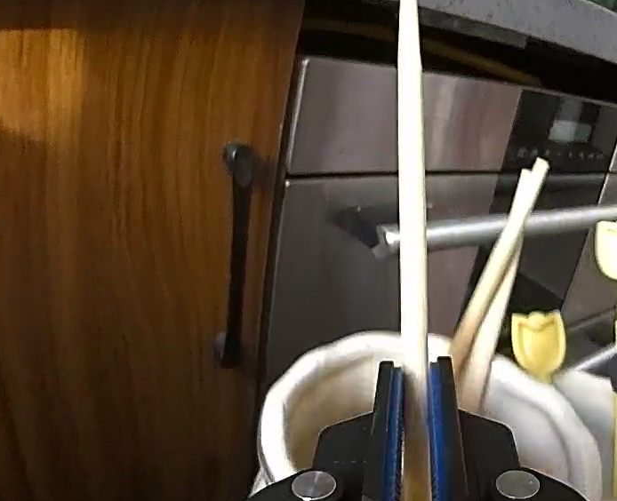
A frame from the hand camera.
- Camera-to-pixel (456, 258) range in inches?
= 17.8
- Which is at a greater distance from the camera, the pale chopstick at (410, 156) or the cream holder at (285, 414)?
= pale chopstick
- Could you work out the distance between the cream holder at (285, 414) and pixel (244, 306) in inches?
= 9.2
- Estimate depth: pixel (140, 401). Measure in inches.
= 13.8
